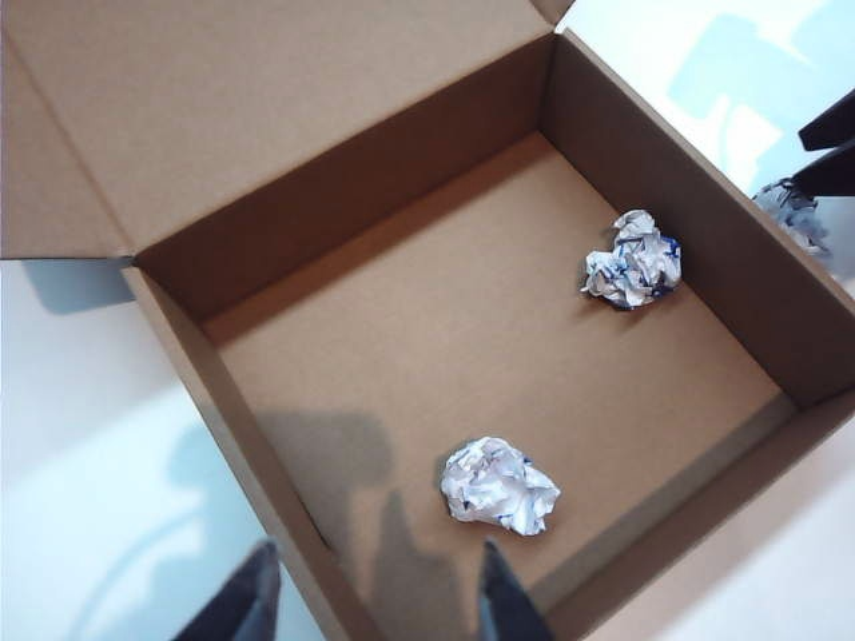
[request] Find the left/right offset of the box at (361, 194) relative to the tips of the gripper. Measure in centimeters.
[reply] left: 2.7 centimeters
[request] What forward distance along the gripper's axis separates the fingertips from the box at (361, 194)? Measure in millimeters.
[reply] 196 millimeters
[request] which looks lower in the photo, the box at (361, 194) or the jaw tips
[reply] the jaw tips
